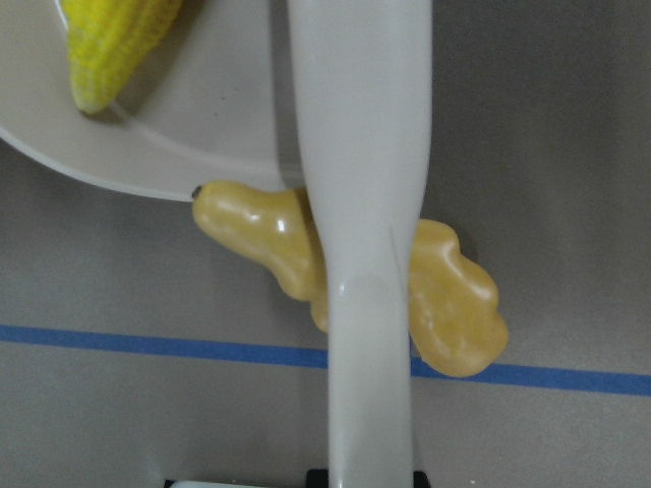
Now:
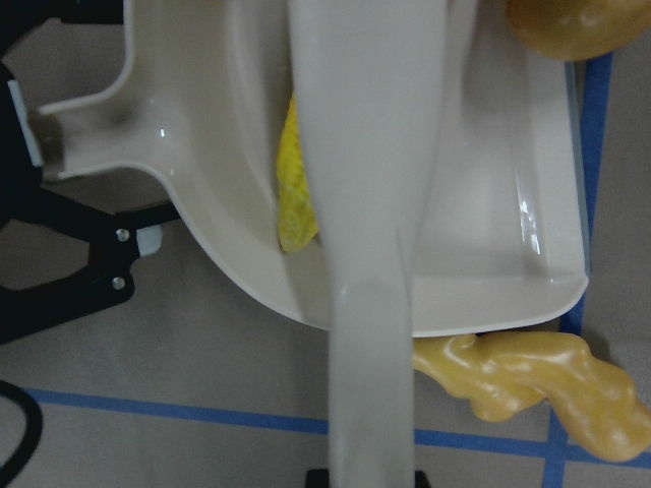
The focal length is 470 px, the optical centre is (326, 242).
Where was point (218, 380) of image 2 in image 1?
[35, 292]
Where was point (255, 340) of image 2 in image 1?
[72, 240]
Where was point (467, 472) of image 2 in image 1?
[306, 393]
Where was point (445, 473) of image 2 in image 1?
[283, 395]
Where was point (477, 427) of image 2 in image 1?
[314, 338]
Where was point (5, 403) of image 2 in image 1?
out of view
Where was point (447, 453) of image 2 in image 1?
[283, 371]
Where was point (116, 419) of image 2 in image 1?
out of view
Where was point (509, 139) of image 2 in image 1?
out of view
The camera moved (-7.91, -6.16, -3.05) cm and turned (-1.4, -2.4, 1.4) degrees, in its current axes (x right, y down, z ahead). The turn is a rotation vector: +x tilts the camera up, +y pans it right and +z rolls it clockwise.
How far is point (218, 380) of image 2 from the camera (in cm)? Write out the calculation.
Same point in image 1: (35, 292)
Lens distortion: small
With the camera's turn undone = (35, 292) rotated by (1.4, 2.4, -1.4) degrees = (63, 286)
Shift in x = 63 − 218 = -155 px
Pixels from centre = 63 − 326 = -263 px
Depth = (focal length × move right − pixels from centre × move ahead) / shift = (470 × (-7.91) − (-263) × (-3.05)) / (-155) = (-3717.7 − 802.15) / (-155) = -4519.85 / (-155) = 29.2 cm
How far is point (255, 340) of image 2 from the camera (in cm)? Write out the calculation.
Same point in image 1: (72, 240)
Lens distortion: small
With the camera's turn undone = (72, 240) rotated by (1.4, 2.4, -1.4) degrees = (97, 235)
Shift in x = 97 − 255 = -158 px
Pixels from centre = 97 − 326 = -229 px
Depth = (focal length × move right − pixels from centre × move ahead) / shift = (470 × (-7.91) − (-229) × (-3.05)) / (-158) = (-3717.7 − 698.45) / (-158) = -4416.15 / (-158) = 28.0 cm
